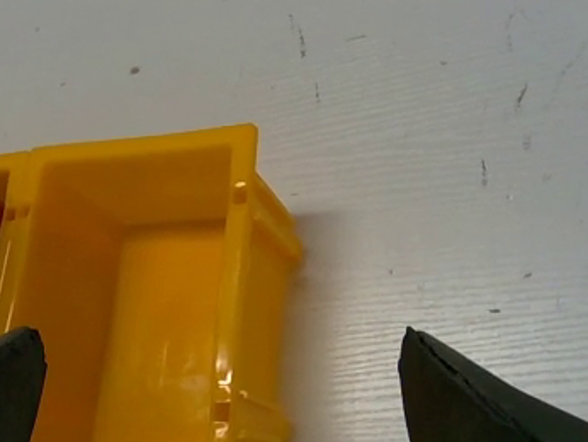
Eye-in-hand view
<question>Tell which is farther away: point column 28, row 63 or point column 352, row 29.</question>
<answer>Point column 28, row 63.</answer>
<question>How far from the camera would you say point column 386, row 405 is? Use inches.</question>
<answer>Roughly 12.0 inches.</answer>
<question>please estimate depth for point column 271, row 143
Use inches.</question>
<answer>Roughly 14.9 inches.</answer>
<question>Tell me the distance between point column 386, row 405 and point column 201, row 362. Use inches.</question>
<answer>Roughly 3.8 inches.</answer>
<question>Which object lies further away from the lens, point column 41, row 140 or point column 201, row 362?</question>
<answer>Point column 41, row 140.</answer>
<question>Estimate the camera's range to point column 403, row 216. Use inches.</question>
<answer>Roughly 13.3 inches.</answer>
